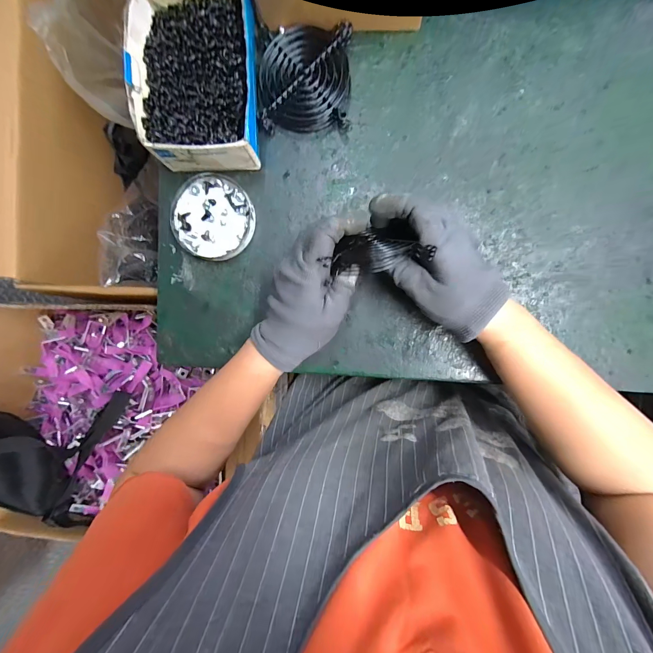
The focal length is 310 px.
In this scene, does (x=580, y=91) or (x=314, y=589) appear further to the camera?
(x=580, y=91)

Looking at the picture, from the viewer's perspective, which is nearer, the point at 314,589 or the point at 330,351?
the point at 314,589

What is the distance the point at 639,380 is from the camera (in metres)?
0.31

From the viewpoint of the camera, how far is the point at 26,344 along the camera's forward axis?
1.822 feet

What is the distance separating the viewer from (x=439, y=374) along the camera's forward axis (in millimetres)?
326

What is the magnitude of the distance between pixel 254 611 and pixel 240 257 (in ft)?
0.95

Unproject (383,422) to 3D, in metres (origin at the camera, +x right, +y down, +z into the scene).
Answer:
(0.057, 0.095, 0.313)

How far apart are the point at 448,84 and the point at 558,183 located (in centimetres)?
14.7

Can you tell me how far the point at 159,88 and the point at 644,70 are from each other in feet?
1.53

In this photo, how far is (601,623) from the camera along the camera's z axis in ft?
0.51

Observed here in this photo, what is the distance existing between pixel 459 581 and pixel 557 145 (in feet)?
1.23

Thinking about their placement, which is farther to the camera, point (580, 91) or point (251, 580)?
point (580, 91)

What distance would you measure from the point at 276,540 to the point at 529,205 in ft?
1.18

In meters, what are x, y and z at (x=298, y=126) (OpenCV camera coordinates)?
(-0.029, -0.207, 0.326)

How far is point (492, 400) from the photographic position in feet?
1.42

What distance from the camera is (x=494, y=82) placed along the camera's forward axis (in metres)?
0.31

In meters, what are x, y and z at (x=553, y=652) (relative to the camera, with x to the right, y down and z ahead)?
(0.103, 0.149, 0.143)

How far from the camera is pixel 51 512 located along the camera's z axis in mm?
497

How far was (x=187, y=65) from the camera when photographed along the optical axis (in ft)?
1.06

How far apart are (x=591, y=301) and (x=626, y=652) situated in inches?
10.69

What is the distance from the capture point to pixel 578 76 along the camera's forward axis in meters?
0.30
